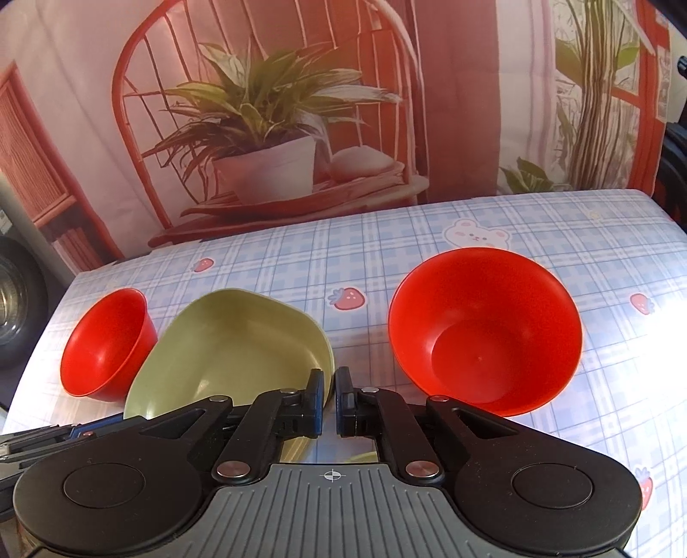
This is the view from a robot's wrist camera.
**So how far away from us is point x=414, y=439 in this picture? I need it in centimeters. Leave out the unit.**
6.8

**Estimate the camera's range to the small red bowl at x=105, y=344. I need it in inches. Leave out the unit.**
10.5

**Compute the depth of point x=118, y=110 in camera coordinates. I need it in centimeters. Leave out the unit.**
31.1

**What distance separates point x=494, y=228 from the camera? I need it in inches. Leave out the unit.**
11.0

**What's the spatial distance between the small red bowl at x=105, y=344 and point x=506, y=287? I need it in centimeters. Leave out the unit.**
35.6

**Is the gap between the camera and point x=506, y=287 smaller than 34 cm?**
Yep.

